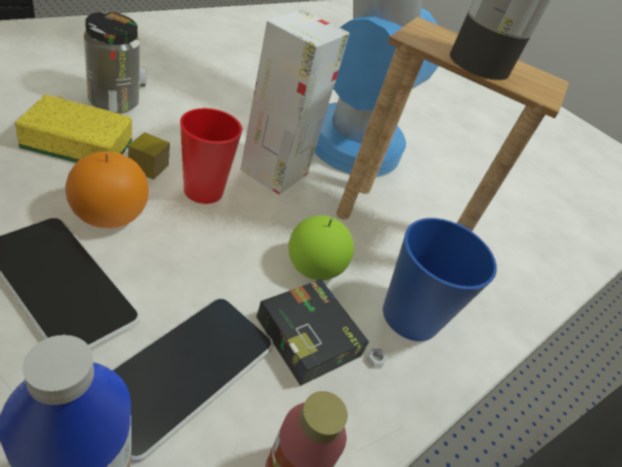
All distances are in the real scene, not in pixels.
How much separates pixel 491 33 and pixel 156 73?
516 mm

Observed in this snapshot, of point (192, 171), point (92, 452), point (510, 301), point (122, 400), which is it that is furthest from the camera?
point (510, 301)

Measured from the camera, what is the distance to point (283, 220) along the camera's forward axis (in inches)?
23.81

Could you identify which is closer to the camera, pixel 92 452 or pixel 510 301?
pixel 92 452

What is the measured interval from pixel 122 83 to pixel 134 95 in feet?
0.096

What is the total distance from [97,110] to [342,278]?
13.94 inches

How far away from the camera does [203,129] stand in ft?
1.902

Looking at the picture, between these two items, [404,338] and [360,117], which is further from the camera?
[360,117]

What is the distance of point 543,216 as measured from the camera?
2.441 feet

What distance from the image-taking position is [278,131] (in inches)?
23.07

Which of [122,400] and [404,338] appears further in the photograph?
[404,338]

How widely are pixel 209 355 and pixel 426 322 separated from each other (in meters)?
0.205

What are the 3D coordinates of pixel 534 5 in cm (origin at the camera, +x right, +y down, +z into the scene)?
(18.3, -18.7, 42.0)

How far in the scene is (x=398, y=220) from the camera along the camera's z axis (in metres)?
0.657

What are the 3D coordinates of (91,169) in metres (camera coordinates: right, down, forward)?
(-0.208, -0.060, 0.486)

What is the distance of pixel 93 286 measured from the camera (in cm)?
46.7

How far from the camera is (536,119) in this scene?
46.2cm

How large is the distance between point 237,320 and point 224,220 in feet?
0.473

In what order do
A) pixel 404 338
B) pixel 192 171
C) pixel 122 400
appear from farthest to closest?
pixel 192 171, pixel 404 338, pixel 122 400

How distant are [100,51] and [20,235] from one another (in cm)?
25.3

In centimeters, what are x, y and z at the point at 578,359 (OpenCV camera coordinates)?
(95.0, 44.6, 181.5)

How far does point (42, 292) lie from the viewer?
1.478 feet

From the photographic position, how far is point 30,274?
0.460 m
